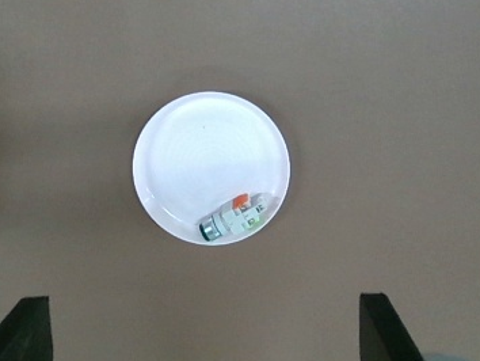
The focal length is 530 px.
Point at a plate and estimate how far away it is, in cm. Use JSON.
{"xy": [208, 148], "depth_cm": 62.8}
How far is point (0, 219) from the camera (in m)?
0.650
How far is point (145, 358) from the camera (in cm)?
67.3
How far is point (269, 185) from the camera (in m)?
0.629
